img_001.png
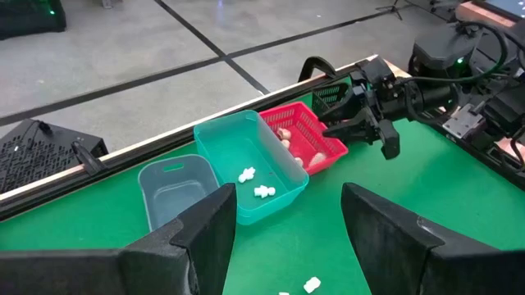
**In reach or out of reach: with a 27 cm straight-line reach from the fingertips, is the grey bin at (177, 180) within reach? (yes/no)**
no

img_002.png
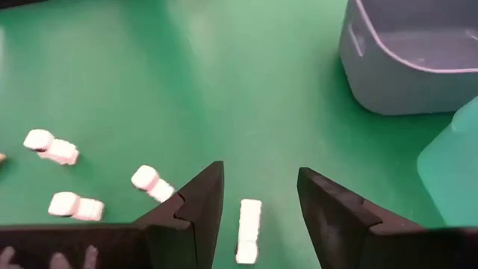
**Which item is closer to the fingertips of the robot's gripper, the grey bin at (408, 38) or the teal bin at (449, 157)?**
teal bin

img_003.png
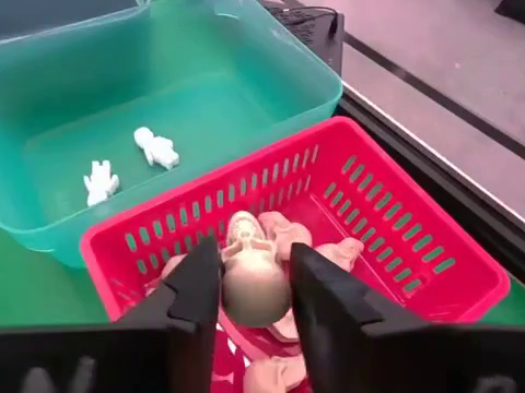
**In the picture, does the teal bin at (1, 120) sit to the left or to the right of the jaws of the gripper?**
left

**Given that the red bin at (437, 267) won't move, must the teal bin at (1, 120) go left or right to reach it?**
right

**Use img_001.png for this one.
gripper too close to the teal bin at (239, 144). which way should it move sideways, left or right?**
right

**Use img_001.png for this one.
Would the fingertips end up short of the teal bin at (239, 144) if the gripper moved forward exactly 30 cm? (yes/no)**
yes

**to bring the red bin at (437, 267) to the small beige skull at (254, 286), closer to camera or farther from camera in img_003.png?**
closer

